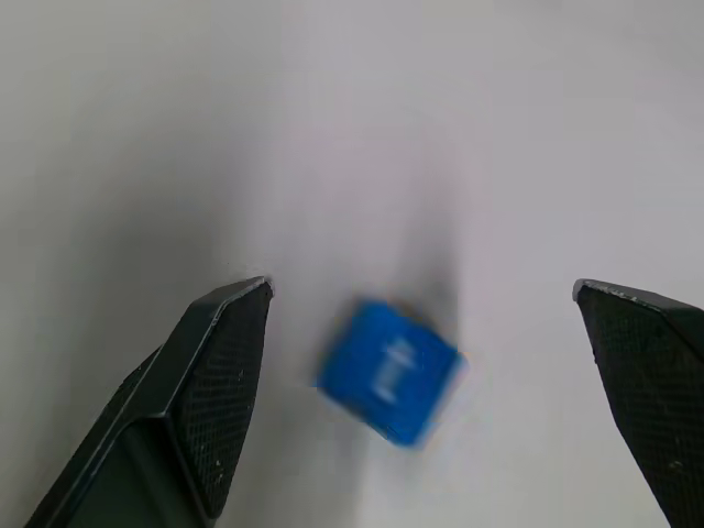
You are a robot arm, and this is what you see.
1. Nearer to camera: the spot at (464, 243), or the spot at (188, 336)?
The spot at (188, 336) sits closer.
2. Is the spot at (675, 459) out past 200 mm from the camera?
No
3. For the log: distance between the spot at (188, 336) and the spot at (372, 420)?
About 72 mm apart.
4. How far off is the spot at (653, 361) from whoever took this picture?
The depth is 72 mm.
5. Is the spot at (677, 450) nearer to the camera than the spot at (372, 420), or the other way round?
It's the spot at (677, 450).
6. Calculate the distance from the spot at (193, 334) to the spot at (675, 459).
Close to 78 mm.
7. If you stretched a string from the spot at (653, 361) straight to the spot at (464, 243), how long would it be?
Close to 93 mm.
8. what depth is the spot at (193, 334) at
Maybe 68 mm.
